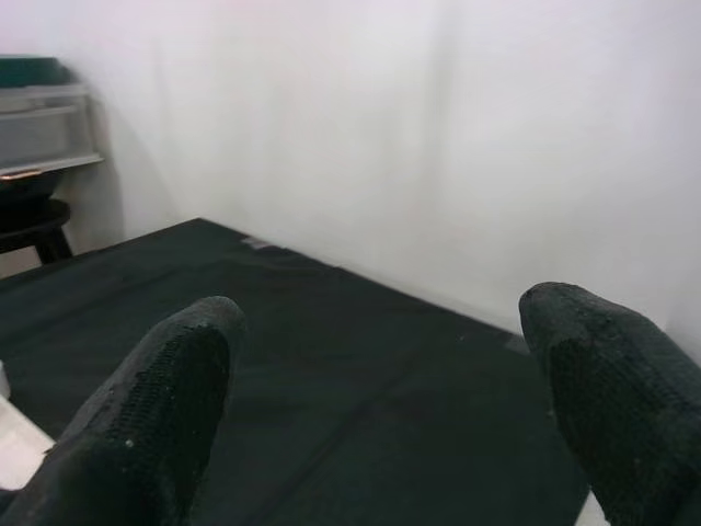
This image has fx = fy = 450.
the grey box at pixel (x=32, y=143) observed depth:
83.8 cm
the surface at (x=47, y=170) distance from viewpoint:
87.3 cm
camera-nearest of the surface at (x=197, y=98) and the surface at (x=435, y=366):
the surface at (x=435, y=366)
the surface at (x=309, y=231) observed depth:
80.4 cm
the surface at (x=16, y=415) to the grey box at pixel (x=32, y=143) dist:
65.9 cm
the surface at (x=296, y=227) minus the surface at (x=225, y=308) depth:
72.0 cm
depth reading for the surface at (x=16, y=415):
39.4 cm
